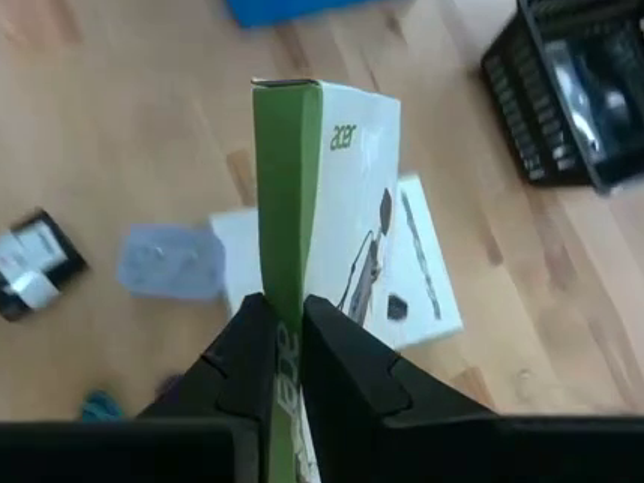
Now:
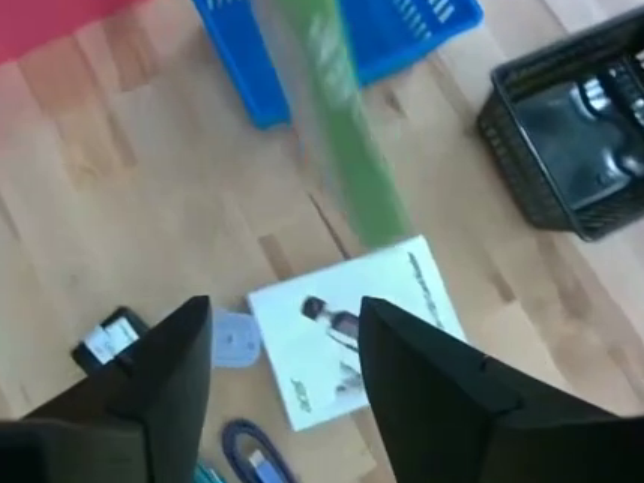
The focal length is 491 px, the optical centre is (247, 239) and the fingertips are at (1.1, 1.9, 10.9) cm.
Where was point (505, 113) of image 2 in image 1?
[525, 44]
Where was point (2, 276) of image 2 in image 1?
out of view
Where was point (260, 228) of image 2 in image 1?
[229, 145]
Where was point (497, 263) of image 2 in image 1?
[489, 222]
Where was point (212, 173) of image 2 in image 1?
[180, 68]
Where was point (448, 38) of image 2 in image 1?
out of view
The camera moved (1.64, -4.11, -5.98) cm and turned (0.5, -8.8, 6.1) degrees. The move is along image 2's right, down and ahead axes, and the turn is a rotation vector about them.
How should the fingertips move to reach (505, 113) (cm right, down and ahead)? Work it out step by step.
In image 1: (525, 44)
Lens distortion: small
With the camera's turn undone = (525, 44) rotated by (-0.5, 8.8, -6.1) degrees = (608, -7)
Parallax in y = -7 − 113 = -120 px
Pixels from centre = -7 − 239 = -246 px
Depth = (focal length × move down − pixels from centre × move ahead) / parallax = (491 × (-4.11) − (-246) × (-5.98)) / (-120) = (-2018.01 − 1471.08) / (-120) = -3489.09 / (-120) = 29.1 cm
Right of the camera = (x − centre x) × depth / focal length = (505 − 247) × 29.1 / 491 = 15.3 cm
Down from the camera = (y − centre y) × depth / focal length = (113 − 239) × 29.1 / 491 = -7.5 cm
From the fingertips = (right, down, depth) − fingertips = (15.3, -7.5, 29.1) − (1.1, 1.9, 10.9) = (14.2, -9.4, 18.2) cm
Between the fingers? no
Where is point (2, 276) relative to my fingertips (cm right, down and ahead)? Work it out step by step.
In image 1: out of view, so can't triangulate
Depth by eye ≈ 29.8 cm
Right of the camera = (x − centre x) × depth / focal length = (2 − 247) × 29.8 / 491 = -14.9 cm
Down from the camera = (y − centre y) × depth / focal length = (276 − 239) × 29.8 / 491 = 2.2 cm
From the fingertips = (right, down, depth) − fingertips = (-14.9, 2.2, 29.8) − (1.1, 1.9, 10.9) = (-16.0, 0.3, 18.9) cm
Between the fingers? no
